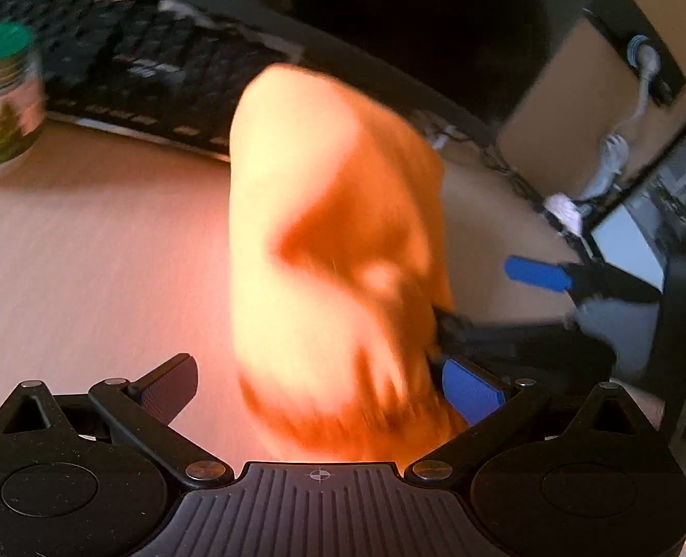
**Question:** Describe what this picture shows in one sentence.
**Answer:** A black gripper is in front of a bright orange, fabric-like object on a desk, with a black keyboard and a green-lidded jar behind it.

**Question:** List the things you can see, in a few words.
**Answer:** Orange fabric-like object, keyboard, green-lidded jar, cables, gripper

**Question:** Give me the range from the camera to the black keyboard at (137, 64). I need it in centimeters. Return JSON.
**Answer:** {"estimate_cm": 21.9}

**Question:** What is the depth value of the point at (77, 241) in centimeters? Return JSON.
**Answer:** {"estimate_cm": 17.2}

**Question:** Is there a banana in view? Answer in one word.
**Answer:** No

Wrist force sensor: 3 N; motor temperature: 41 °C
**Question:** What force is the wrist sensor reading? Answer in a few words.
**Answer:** 3 N

